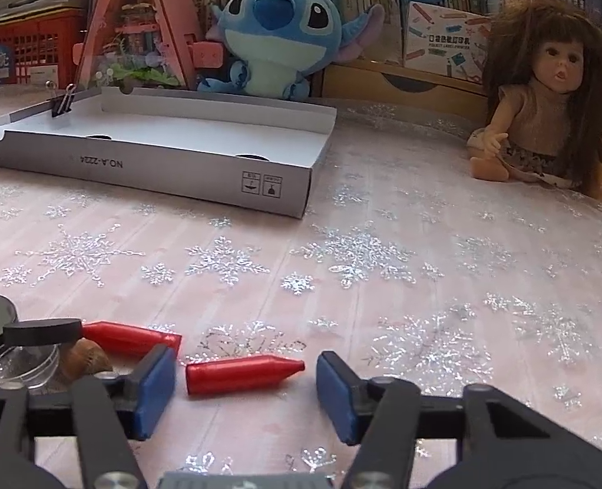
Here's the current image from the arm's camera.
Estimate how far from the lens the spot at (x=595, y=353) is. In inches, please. 8.0 inches, roughly.
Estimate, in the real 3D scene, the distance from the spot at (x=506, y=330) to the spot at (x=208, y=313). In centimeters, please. ~15.5 centimeters
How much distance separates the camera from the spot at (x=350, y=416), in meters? 0.094 meters from the camera.
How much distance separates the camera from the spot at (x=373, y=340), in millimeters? It's 197 millimeters away.
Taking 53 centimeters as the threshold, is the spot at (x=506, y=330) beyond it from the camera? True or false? False.
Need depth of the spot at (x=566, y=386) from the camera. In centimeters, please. The camera is 17.9 centimeters from the spot at (x=566, y=386).
